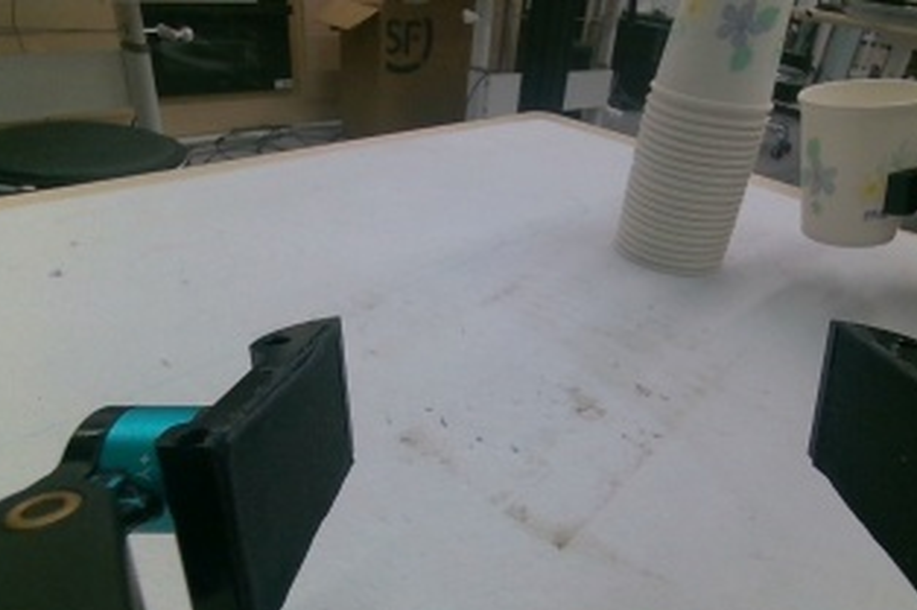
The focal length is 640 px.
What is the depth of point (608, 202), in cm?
49.6
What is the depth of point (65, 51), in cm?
162.8
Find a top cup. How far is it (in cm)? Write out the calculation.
Position in the image: (725, 39)
Edge pixels: (672, 32), (778, 57)
Size in pixels = sqrt((778 - 672)^2 + (57 - 32)^2) = 109 px
Physical size ≈ 5.8 cm
Depth = focal length * physical size / size in pixels = 640 * 5.8 / 109 = 34.1 cm
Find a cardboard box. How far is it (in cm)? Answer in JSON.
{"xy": [407, 36], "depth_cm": 244.1}
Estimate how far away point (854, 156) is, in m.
0.35
